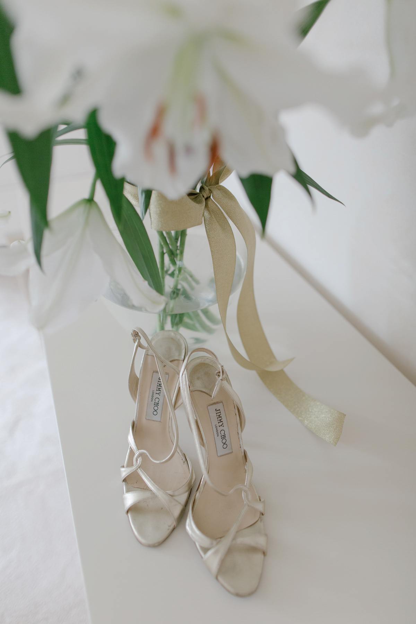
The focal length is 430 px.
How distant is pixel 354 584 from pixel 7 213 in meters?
0.57

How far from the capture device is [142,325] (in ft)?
2.18

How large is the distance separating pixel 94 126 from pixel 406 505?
21.6 inches

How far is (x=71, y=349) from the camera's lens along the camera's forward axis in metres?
0.74

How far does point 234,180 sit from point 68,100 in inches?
45.1

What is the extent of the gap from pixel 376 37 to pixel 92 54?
1.69 feet

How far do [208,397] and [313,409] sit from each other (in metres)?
0.16

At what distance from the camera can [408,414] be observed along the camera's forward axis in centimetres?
65

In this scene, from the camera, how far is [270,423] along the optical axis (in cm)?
64

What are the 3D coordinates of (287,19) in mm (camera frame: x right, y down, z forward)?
(40, -148, 220)

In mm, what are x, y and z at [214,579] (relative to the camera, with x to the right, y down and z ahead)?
(7, 289, 469)

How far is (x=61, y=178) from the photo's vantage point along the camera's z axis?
5.19 ft

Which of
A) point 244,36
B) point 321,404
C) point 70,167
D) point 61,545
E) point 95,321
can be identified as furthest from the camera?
point 70,167

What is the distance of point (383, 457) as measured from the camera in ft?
1.94

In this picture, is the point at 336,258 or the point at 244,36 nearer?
the point at 244,36

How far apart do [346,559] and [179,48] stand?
52 centimetres

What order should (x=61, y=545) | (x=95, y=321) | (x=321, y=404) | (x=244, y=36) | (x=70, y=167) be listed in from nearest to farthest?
(x=244, y=36)
(x=321, y=404)
(x=95, y=321)
(x=61, y=545)
(x=70, y=167)

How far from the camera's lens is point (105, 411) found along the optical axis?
0.64 m

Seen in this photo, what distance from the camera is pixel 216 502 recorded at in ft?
1.78

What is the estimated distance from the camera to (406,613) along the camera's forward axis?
17.4 inches

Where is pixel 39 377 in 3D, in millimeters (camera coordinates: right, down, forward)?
(-533, 208, 1370)

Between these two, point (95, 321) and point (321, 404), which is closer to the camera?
point (321, 404)
